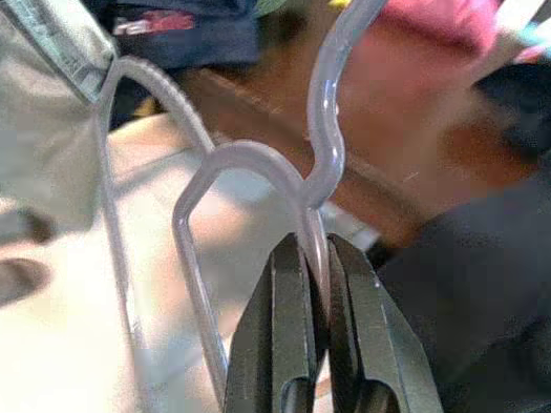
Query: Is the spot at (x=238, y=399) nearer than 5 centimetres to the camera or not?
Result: No.
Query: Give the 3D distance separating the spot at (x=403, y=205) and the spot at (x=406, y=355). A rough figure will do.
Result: 32 centimetres.
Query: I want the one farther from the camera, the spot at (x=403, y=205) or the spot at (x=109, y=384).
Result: The spot at (x=109, y=384).
